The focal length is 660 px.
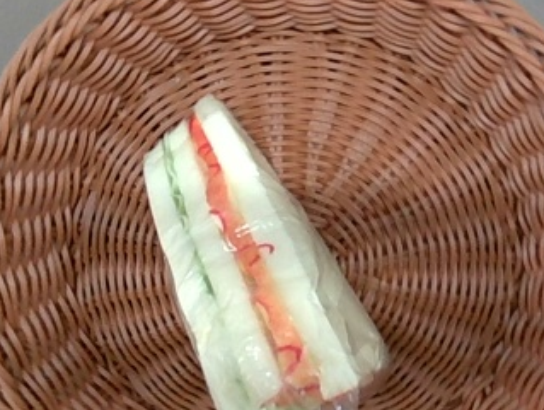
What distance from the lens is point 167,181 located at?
0.285m

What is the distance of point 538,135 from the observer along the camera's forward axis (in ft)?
0.908

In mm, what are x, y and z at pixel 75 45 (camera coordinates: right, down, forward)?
(-79, -64, 278)

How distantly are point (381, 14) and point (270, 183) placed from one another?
89 millimetres

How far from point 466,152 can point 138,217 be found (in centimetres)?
15.9

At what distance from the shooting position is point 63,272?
1.090ft

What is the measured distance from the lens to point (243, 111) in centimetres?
31.2

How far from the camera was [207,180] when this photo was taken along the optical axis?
270 mm

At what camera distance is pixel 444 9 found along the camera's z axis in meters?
0.259

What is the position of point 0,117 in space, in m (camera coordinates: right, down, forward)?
(-0.110, -0.036, 0.281)

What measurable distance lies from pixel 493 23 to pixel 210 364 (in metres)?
0.166

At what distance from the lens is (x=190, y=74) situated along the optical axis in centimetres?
31.4

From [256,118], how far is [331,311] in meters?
0.118

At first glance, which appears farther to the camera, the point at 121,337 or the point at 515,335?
the point at 121,337

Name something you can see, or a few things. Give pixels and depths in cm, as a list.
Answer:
- basket [491,122]: 29.6 cm
- sandwich [261,284]: 23.5 cm

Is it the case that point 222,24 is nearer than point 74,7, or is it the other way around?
point 74,7

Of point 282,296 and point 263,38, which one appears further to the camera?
point 263,38

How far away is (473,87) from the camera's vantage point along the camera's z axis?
28.9cm
